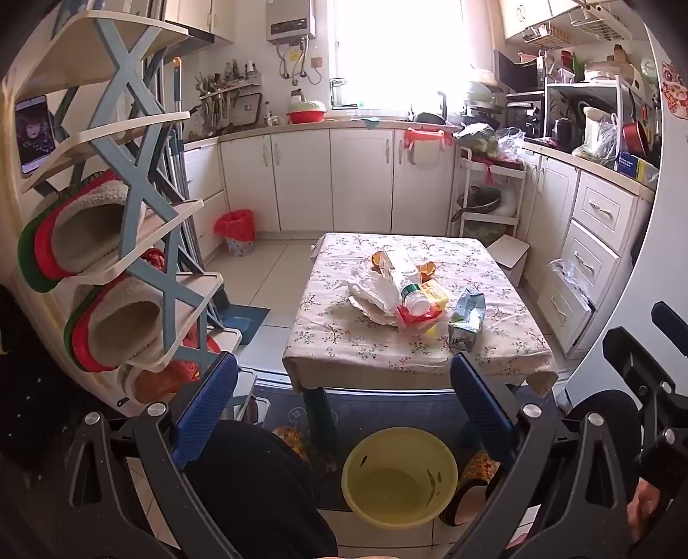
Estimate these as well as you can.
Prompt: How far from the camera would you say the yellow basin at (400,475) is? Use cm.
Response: The camera is 52.3 cm from the yellow basin at (400,475).

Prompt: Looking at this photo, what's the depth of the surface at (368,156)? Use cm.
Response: Approximately 142.5 cm.

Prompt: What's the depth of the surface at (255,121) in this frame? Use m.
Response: The camera is 1.696 m from the surface at (255,121).

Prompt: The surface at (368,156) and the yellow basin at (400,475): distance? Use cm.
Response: About 151.2 cm.

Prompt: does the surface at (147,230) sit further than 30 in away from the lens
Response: no

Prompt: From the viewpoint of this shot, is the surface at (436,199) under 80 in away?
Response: yes

